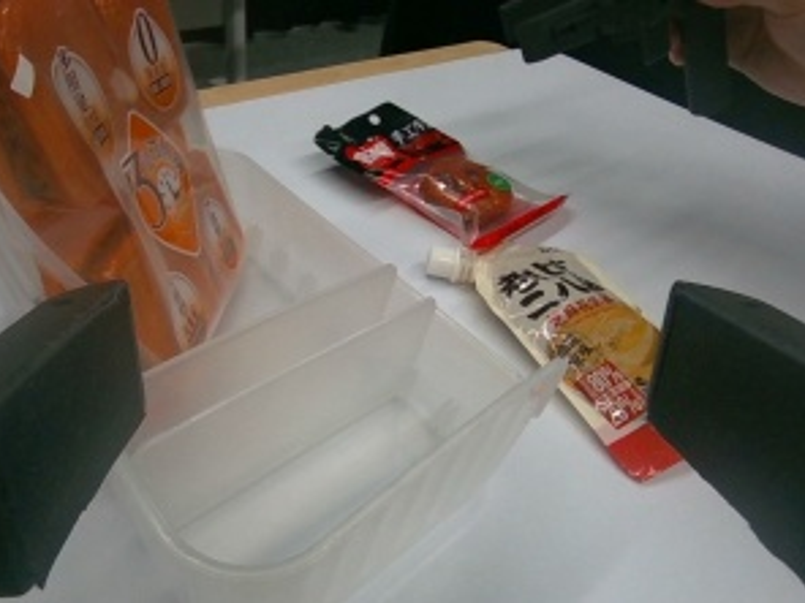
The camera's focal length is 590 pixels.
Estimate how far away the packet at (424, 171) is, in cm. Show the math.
Actual size: about 14.8 cm
Edge pixels: (339, 126), (526, 227)
Size in pixels = sqrt((526 - 339)^2 + (227 - 126)^2) = 213 px
Distance = focal length * actual size / size in pixels = 590 * 14.8 / 213 = 41.0 cm
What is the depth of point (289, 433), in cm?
22.9
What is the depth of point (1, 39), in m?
0.149
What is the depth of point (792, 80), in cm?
31.4
